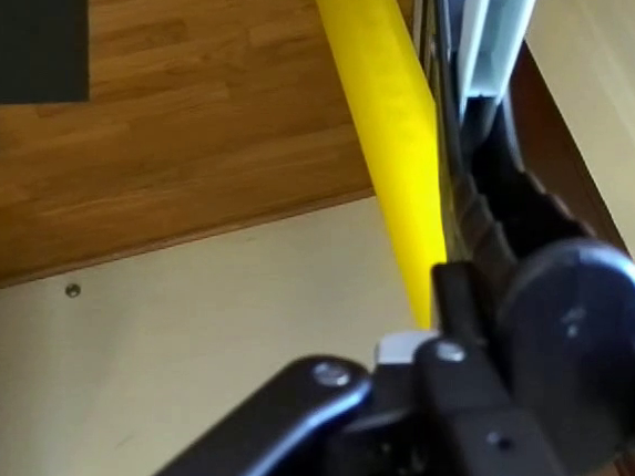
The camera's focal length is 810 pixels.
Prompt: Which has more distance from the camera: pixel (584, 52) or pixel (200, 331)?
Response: pixel (200, 331)

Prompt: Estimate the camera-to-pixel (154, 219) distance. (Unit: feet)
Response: 6.2

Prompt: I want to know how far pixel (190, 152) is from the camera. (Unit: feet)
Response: 5.5

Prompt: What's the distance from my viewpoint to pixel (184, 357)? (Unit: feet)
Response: 6.0

